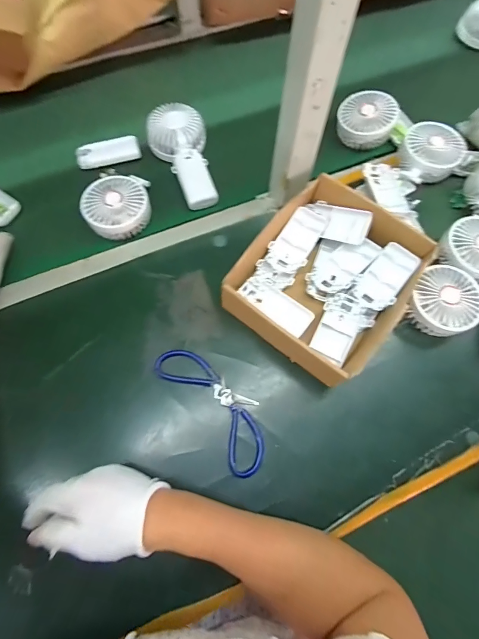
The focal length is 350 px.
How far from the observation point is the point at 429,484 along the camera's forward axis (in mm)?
394

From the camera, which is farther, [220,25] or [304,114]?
[220,25]

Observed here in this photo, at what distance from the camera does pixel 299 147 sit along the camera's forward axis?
40.5cm

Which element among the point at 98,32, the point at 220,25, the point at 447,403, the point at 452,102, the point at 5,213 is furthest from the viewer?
the point at 452,102

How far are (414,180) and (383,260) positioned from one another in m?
0.16

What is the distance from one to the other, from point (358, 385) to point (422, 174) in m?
0.33

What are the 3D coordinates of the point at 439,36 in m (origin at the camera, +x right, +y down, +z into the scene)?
(0.393, -0.557, 0.679)

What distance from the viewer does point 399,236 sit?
0.44 meters

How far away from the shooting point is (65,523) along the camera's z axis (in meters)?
0.31

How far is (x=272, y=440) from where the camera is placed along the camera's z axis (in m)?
0.41

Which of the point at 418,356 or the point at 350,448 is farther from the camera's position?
the point at 418,356

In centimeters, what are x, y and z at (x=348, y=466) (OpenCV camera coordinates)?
(12.4, 16.7, 39.3)

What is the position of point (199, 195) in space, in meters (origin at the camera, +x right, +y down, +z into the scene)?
(-0.059, -0.182, 0.505)

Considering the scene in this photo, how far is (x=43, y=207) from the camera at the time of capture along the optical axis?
51.6 centimetres

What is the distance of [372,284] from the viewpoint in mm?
443

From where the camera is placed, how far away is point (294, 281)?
18.14 inches

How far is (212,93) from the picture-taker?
0.65 m

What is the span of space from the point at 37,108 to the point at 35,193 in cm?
19.4

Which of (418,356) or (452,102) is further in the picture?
(452,102)

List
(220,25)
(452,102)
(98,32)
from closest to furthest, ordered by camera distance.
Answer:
(98,32), (220,25), (452,102)

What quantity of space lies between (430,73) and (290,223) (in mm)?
568

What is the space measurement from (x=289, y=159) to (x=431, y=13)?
0.55 metres

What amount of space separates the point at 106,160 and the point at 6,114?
0.22 m
